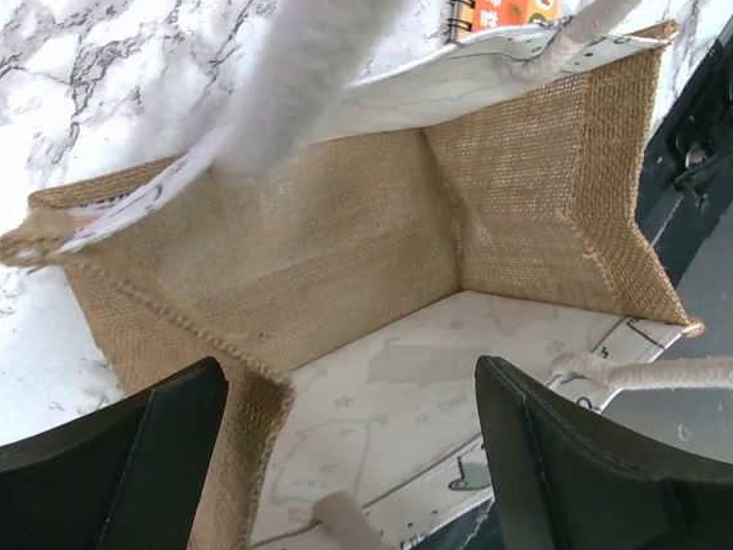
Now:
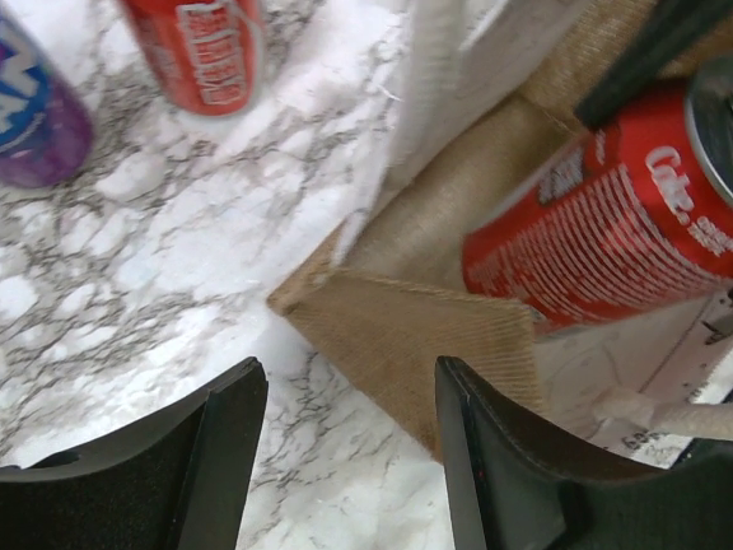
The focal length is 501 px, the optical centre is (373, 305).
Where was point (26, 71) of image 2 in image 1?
out of view
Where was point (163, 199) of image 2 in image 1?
out of view
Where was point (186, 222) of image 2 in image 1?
out of view
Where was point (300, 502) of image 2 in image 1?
hidden
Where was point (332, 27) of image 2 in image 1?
out of view
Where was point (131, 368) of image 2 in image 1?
out of view
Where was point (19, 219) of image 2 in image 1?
out of view
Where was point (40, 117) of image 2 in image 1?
out of view
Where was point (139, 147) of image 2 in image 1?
out of view
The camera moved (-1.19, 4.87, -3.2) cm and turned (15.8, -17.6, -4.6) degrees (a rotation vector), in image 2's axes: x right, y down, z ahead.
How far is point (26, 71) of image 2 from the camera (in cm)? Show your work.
Match in image 1: out of view, so can't triangulate
Depth ≈ 19.8 cm
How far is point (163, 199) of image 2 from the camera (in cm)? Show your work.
Match in image 1: out of view, so can't triangulate
Depth ≈ 28.3 cm
